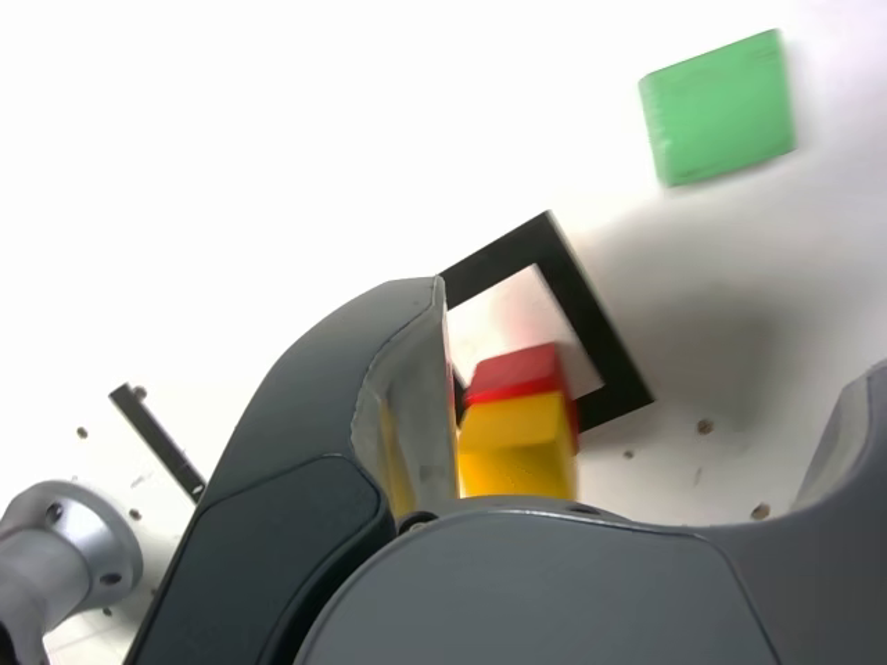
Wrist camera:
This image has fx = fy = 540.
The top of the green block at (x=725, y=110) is 39 mm above the tabletop.
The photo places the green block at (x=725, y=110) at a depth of 182 mm.
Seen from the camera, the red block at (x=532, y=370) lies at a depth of 239 mm.
